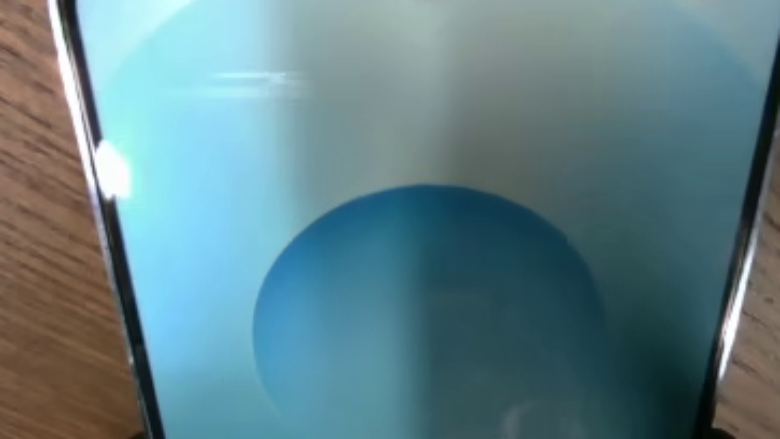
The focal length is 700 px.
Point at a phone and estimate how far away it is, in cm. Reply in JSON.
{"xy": [426, 110], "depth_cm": 6.8}
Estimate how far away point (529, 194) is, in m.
0.072
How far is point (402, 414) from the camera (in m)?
0.082
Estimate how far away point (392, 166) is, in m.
0.070
